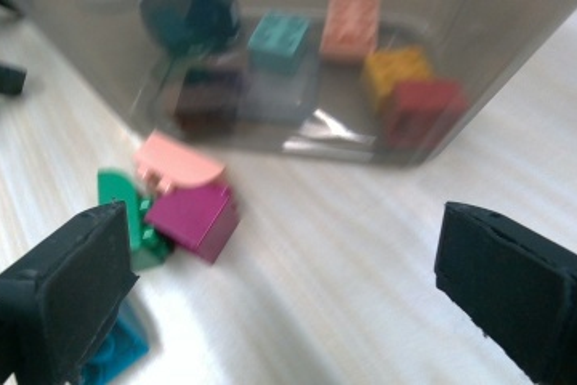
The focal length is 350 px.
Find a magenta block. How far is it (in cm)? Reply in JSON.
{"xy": [193, 215], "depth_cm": 16.3}
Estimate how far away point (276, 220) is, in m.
0.190
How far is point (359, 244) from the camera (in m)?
0.179
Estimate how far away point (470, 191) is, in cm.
18.6
